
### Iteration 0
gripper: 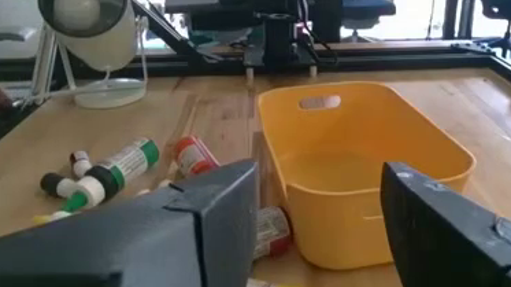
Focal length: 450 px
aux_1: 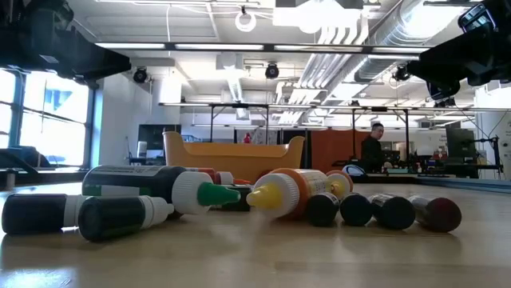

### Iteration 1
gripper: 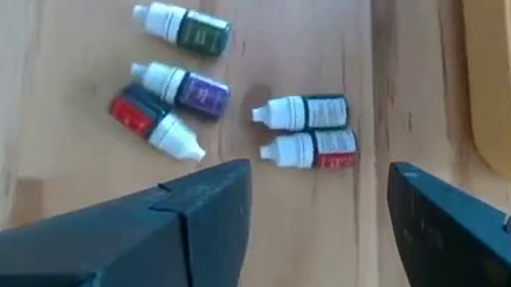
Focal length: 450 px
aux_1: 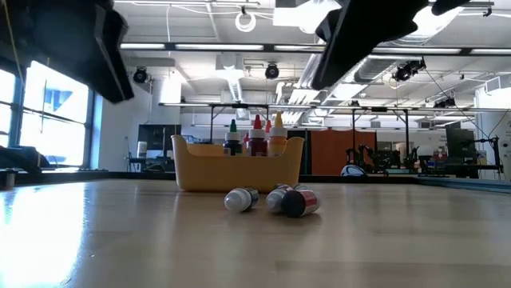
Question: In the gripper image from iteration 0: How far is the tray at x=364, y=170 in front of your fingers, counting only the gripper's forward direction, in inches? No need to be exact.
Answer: 12

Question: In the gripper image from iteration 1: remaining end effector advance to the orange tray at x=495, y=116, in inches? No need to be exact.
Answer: 4

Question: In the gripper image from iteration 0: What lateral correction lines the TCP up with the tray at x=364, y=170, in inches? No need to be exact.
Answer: 3 to the right

